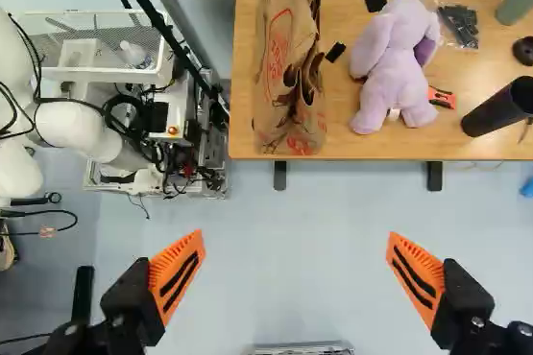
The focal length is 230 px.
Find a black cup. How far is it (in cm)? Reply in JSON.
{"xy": [528, 92], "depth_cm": 49.7}
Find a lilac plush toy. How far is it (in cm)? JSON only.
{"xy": [398, 43], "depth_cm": 52.0}
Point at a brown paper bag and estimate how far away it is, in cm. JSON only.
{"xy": [298, 19], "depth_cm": 36.9}
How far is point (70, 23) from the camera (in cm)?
72.0
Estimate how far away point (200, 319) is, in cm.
124.0
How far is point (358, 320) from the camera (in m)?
1.21
